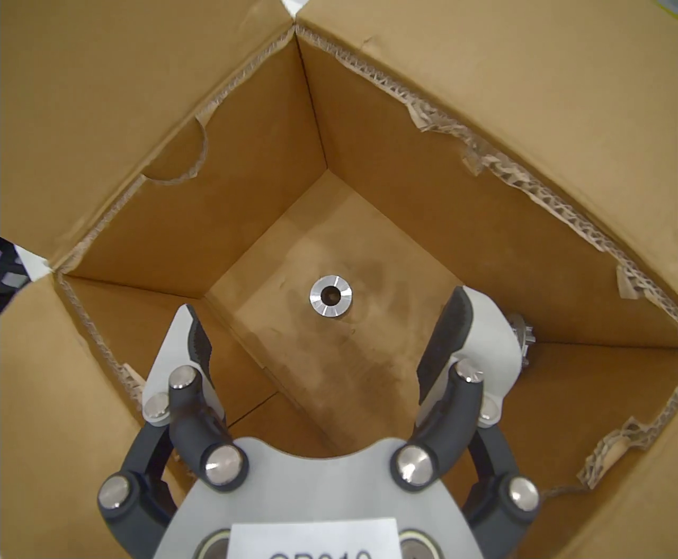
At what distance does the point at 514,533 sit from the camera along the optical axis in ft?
0.189

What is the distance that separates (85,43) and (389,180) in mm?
213

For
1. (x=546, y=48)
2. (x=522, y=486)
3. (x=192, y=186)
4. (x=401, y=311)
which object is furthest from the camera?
(x=401, y=311)

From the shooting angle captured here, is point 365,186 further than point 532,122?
Yes

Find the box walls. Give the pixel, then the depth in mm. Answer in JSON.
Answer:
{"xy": [477, 105], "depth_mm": 130}

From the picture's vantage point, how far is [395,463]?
0.191ft

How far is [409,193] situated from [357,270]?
10.0cm

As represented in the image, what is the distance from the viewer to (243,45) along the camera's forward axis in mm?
151

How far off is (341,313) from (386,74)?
7.52 inches

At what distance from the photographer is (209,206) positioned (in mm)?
214

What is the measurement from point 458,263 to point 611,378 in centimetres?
13.3

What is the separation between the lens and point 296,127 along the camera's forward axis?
0.223 m

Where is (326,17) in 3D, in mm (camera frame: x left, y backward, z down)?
(4, -154, -173)

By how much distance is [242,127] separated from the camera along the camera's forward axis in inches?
7.25

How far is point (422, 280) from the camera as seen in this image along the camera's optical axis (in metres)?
0.270

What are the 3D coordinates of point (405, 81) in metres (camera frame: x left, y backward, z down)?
(-0.042, -0.142, -0.116)

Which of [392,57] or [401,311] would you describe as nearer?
[392,57]

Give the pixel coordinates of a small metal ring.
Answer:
[331,296]

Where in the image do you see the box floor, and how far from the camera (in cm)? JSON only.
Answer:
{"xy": [340, 360], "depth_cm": 26.9}

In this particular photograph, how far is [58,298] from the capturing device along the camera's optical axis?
0.482 feet
